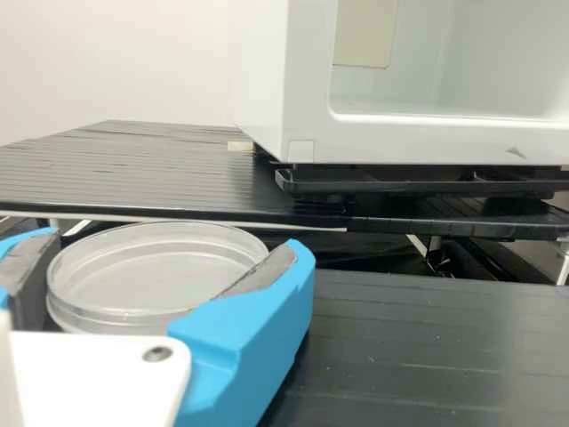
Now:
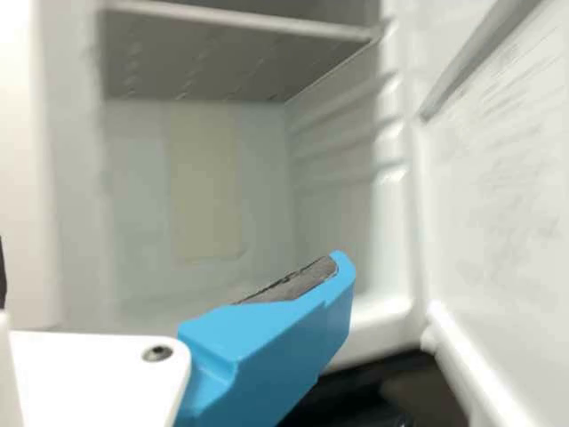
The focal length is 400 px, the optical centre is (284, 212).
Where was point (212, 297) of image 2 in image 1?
[353, 104]
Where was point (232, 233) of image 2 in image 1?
[385, 38]
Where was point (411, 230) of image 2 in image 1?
out of view
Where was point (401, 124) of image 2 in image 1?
out of view
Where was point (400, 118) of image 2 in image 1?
out of view
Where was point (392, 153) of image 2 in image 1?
out of view
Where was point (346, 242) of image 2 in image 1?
[531, 56]
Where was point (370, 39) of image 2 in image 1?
out of view
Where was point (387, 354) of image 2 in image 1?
out of view
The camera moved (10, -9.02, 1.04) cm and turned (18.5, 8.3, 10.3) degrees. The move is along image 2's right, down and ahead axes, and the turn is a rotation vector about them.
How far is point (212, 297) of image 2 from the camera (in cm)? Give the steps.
Match in image 1: (353, 104)
Lens distortion: small
With the camera's turn undone = (353, 104) rotated by (-18.5, -8.3, -10.3) degrees = (285, 231)
Disparity in x = 285 - 212 = 73 px
Pixels from centre = 285 - 284 = 1 px
Depth = (focal length * move right - pixels from centre * move ahead) / disparity = (400 * 10 - 1 * 1.04) / 73 = (4000 - 1.04) / 73 = 3998.96 / 73 = 54.8 cm
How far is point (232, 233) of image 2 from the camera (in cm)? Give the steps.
Match in image 1: (385, 38)
Lens distortion: small
With the camera's turn undone = (385, 38) rotated by (-18.5, -8.3, -10.3) degrees = (301, 170)
Disparity in x = 301 - 232 = 69 px
Pixels from centre = 301 - 284 = 17 px
Depth = (focal length * move right - pixels from centre * move ahead) / disparity = (400 * 10 - 17 * 1.04) / 69 = (4000 - 17.68) / 69 = 3982.32 / 69 = 57.7 cm
